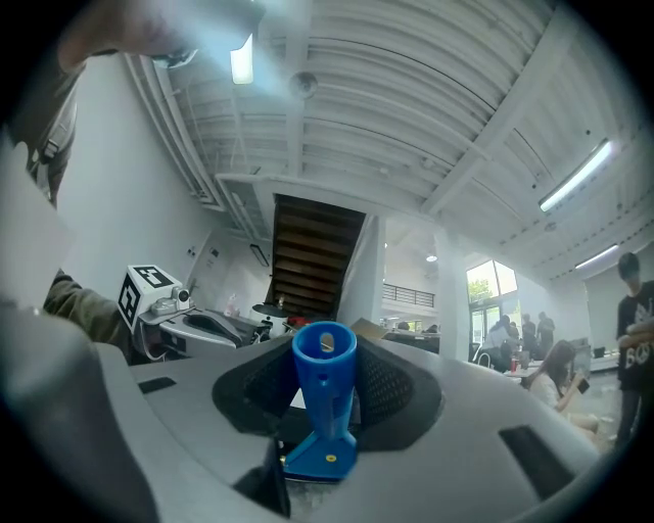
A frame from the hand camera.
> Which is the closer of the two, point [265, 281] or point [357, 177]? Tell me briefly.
Point [357, 177] is closer.
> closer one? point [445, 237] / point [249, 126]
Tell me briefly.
Point [249, 126] sits closer.
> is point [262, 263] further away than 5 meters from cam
No.
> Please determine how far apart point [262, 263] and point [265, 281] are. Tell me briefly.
0.52 meters or so.
